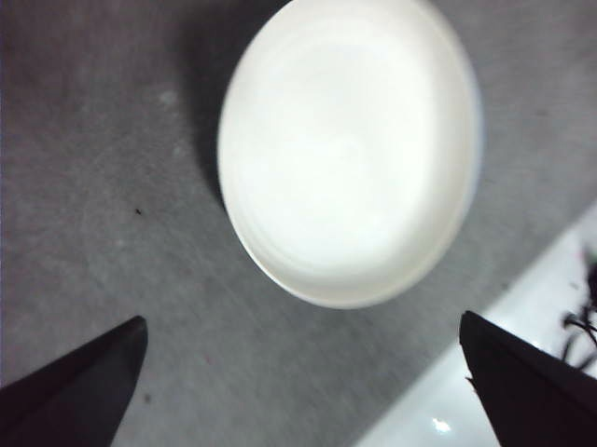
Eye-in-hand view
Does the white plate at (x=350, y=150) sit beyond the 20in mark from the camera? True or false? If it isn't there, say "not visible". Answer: False.
